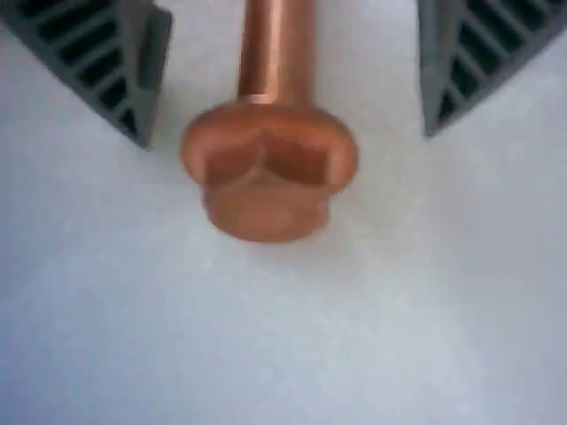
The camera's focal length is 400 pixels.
Relative to point 380,80, how far back does point 374,347 sit, in meters? Round it. -> I'd say 0.04 m.
what depth is point 557,405 at
(Unit: meters) Round it. -> Point 557,405 sits about 0.16 m away.
I want to know how far point 393,171 is from point 557,405. (Unit: meters) Round it. -> 0.12 m or so.
How far back from the lens is point 160,255, in meters? Round it. -> Estimated at 0.14 m.
